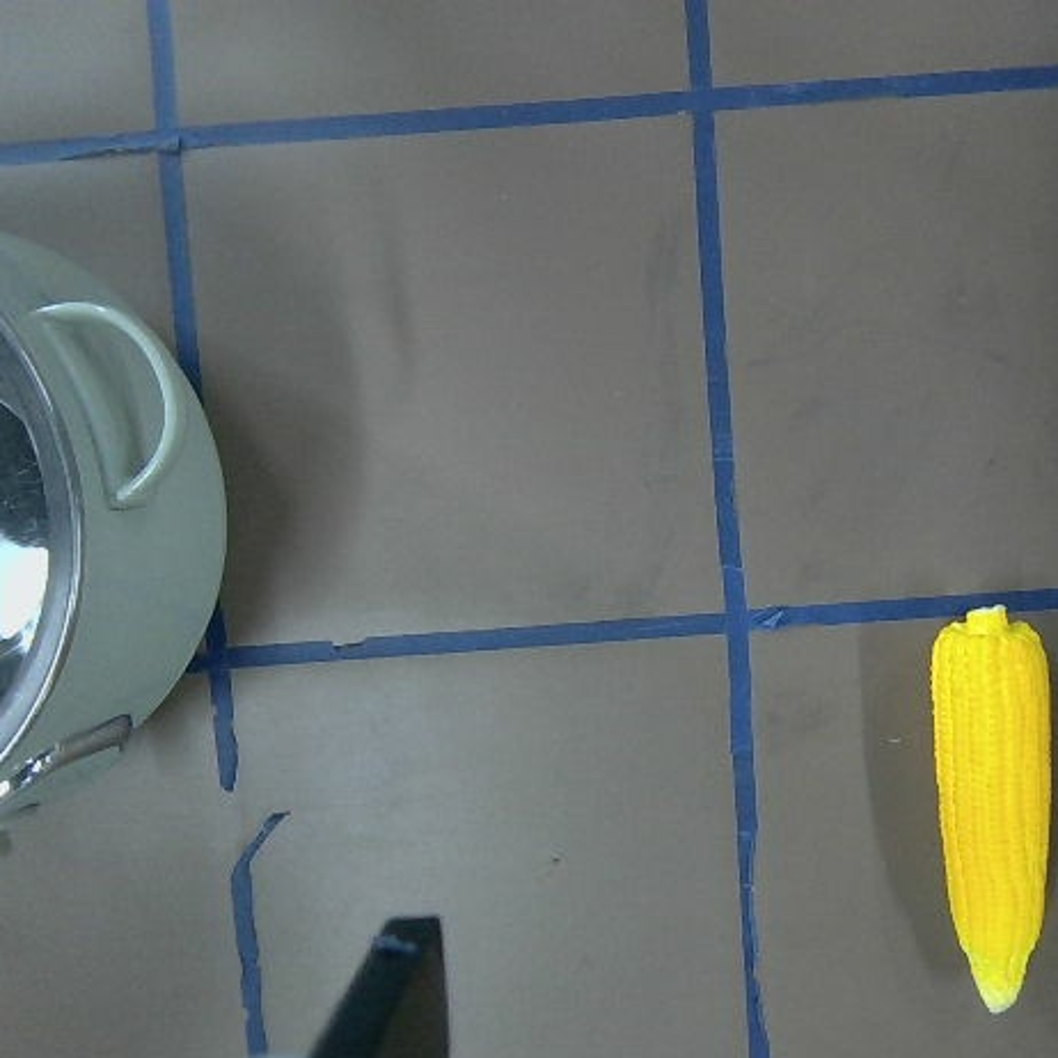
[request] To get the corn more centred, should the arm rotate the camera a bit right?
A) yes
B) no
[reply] A
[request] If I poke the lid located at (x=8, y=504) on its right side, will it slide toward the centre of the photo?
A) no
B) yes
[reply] A
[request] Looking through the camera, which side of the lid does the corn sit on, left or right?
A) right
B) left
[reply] A
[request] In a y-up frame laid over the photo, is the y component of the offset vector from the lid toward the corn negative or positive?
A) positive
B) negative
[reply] B
